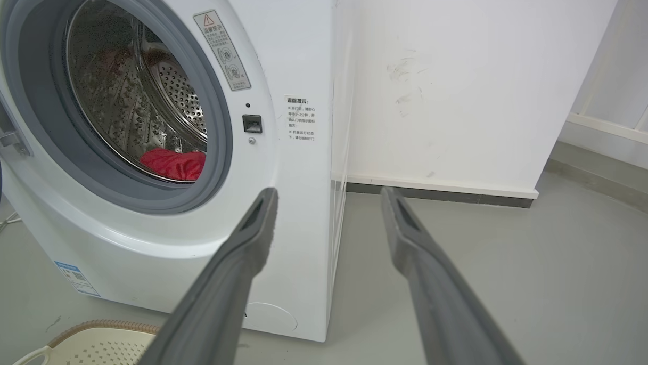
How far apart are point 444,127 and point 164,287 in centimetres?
86.6

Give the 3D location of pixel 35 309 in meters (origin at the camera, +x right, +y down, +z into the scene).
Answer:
(-0.703, 0.312, 0.596)

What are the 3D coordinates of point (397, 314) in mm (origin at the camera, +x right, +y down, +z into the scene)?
(171, 306, 607)

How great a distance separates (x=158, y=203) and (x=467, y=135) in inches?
33.86

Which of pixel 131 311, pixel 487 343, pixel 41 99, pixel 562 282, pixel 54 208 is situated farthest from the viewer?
pixel 562 282

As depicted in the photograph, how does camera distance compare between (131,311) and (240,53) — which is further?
(131,311)

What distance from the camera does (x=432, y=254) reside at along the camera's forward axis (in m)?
0.077

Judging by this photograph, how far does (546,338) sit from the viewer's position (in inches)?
21.54

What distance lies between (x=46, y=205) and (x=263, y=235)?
582 millimetres

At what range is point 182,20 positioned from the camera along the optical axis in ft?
0.871

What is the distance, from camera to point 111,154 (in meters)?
0.481

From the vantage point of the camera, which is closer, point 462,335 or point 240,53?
point 462,335

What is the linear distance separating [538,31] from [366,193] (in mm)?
699

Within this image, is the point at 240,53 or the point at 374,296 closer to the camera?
the point at 240,53

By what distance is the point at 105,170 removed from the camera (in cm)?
44.5

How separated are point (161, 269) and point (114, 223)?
11.7 cm

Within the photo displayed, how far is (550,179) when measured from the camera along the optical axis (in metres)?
1.090

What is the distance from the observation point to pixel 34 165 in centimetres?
41.8

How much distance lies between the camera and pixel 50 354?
39.0 cm

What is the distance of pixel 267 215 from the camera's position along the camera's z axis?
3.69 inches

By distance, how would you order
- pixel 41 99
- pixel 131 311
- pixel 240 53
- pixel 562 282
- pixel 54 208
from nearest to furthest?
1. pixel 240 53
2. pixel 41 99
3. pixel 54 208
4. pixel 131 311
5. pixel 562 282

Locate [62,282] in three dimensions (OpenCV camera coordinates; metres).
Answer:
(-0.688, 0.264, 0.656)

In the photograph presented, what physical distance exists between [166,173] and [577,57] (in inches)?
41.88
